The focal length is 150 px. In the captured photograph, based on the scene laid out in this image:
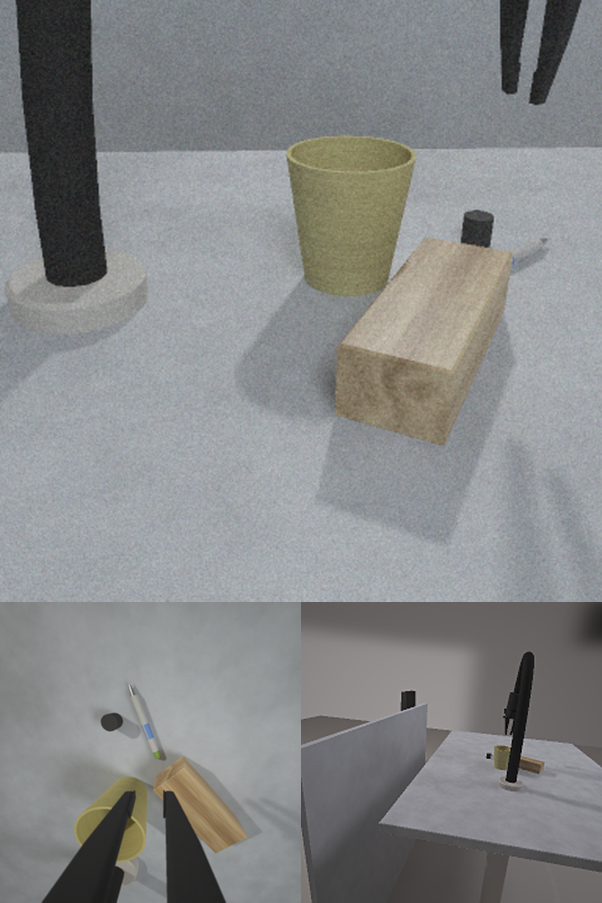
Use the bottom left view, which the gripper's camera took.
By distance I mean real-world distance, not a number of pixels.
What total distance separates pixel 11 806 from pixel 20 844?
0.101 metres

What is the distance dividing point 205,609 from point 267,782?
0.827 feet

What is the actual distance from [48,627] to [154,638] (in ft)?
0.439

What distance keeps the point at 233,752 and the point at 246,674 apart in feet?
0.345

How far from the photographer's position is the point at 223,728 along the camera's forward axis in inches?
8.18

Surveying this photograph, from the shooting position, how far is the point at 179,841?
66mm

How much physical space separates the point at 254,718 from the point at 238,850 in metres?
0.252

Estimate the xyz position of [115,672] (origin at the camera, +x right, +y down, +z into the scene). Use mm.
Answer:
(-46, -107, 204)

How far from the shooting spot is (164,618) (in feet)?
0.579

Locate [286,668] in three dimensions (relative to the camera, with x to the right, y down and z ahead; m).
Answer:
(0.169, -0.104, 0.173)

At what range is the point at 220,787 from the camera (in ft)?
0.783

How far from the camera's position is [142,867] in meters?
0.327

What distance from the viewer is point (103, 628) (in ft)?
0.622

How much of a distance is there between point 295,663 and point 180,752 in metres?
0.181

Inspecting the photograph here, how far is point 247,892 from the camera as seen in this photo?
0.313m

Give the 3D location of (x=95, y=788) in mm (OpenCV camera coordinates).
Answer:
(-97, 64, 273)

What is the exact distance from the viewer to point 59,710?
0.767 feet

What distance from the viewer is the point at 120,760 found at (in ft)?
0.812
